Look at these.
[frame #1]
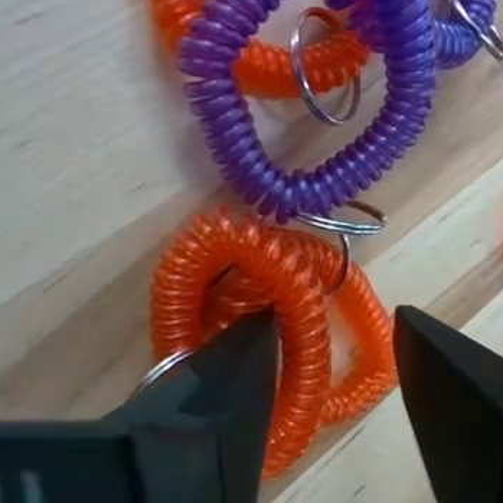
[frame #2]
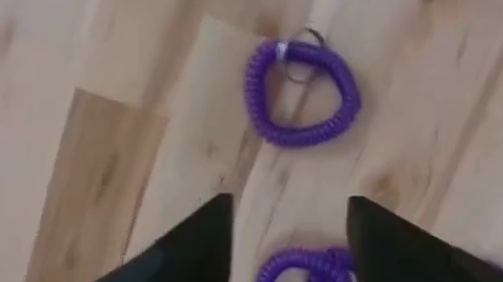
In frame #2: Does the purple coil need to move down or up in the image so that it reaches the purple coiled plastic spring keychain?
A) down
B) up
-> A)
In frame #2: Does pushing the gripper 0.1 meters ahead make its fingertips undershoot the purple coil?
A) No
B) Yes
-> A)
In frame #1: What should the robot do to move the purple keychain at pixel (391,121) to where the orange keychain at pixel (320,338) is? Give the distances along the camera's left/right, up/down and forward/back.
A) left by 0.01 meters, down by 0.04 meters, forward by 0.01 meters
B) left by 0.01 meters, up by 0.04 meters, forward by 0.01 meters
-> A)
